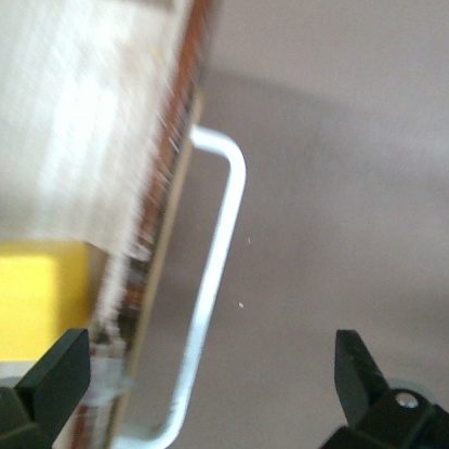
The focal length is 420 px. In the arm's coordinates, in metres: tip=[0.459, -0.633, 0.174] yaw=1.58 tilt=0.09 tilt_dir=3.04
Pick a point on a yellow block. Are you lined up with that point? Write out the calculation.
Yellow block: at (10, 296)
Going straight down, the gripper lands at: (224, 267)
Offset right in the picture: about -0.098 m
Offset up in the picture: about 0.015 m (as if seen from straight overhead; perspective puts the point's pixel below the landing spot)
Picture right, in the arm's axes = (cos(yaw), sin(yaw)) = (cos(1.58), sin(1.58)) = (-0.009, 1.000)
Picture up, in the arm's axes = (-sin(yaw), cos(yaw)) = (-1.000, -0.009)
Move = offset right * picture right + offset up * picture up = -0.098 * (-0.009, 1.000) + 0.015 * (-1.000, -0.009) = (-0.014, -0.098) m
Target = tip + move = (0.459, -0.633) + (-0.014, -0.098) = (0.445, -0.731) m
Distance to move = sqrt((-0.014)^2 + (-0.098)^2) = 0.099 m
Lined up (within 0.02 m)? 0.099 >= 0.02, so no
